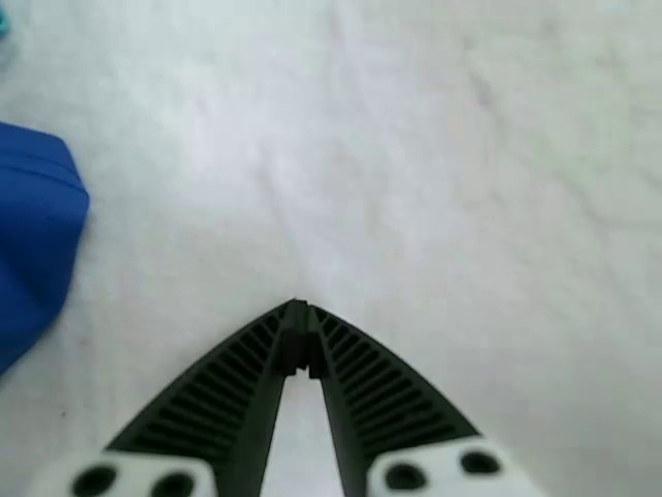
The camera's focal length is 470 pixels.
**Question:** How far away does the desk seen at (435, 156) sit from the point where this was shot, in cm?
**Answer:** 11.6

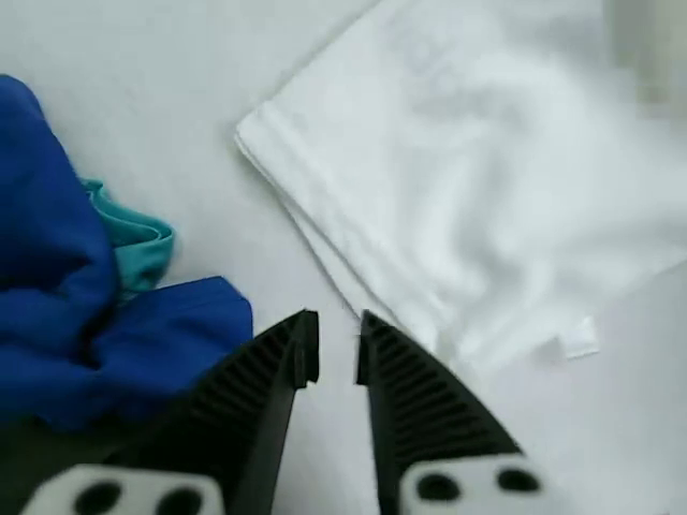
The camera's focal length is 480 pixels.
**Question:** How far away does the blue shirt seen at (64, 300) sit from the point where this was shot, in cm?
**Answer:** 18.1

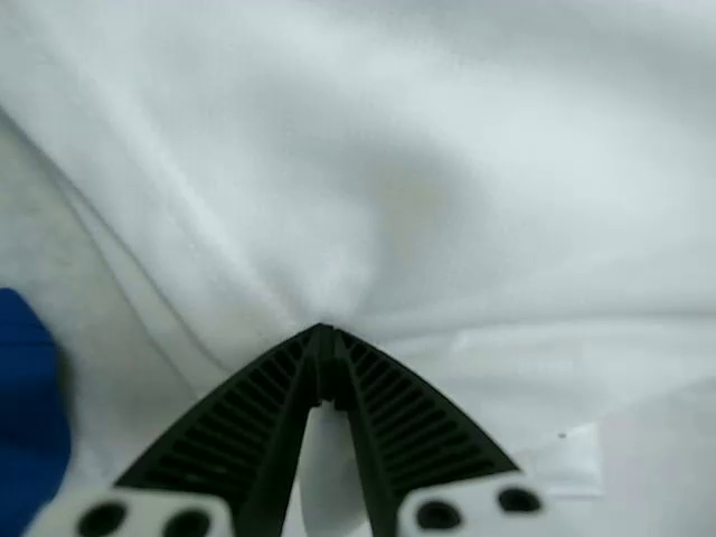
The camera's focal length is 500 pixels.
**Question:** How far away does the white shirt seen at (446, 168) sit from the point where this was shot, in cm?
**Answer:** 10.3

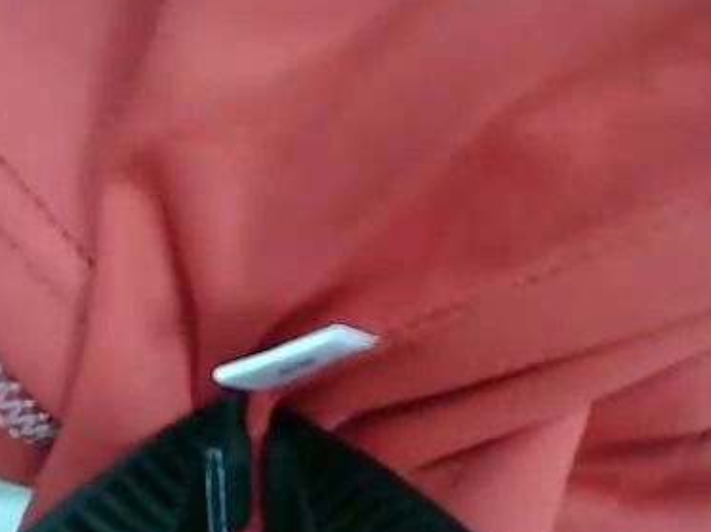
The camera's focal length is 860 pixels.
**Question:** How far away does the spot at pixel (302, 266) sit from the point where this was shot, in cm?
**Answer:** 12.2

